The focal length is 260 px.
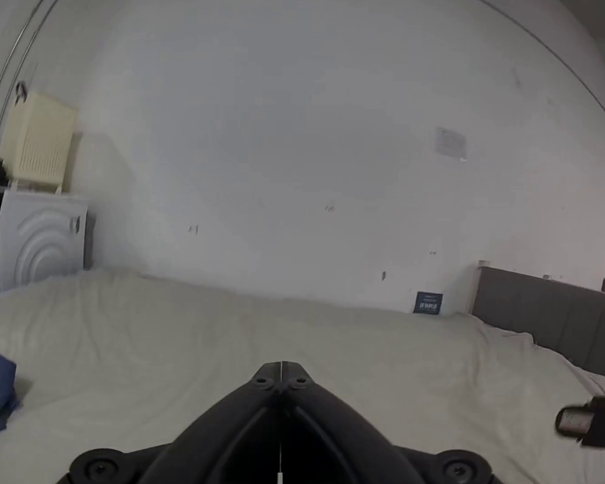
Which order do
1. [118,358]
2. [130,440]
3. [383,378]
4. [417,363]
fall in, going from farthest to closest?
[417,363] → [383,378] → [118,358] → [130,440]

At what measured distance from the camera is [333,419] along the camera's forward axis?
6.5 centimetres

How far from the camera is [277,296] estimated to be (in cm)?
124.4

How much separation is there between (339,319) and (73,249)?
1.292 meters

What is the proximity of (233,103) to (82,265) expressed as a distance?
116.8 centimetres

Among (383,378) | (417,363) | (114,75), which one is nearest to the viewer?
(383,378)

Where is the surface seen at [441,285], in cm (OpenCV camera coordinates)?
(79.0, 23.7, 132.2)

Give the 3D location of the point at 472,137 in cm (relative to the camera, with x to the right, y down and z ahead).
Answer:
(105.7, -64.3, 130.8)

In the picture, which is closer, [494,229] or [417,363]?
[417,363]

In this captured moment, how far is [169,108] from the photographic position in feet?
3.799

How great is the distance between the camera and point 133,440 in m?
0.234

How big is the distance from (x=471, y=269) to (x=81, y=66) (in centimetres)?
289.2

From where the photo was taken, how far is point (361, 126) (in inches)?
49.12

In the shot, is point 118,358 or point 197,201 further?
point 197,201

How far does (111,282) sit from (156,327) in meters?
0.427

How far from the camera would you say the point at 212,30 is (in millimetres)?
1147

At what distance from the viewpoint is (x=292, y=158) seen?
122.6 cm

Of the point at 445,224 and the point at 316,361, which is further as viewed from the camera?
the point at 445,224

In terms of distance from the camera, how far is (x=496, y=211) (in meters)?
1.342

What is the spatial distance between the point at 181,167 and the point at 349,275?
1.009 metres

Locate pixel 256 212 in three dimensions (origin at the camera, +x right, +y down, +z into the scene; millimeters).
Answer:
(-219, -145, 1223)

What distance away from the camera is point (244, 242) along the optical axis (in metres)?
1.222

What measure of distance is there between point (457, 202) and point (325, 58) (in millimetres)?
1085
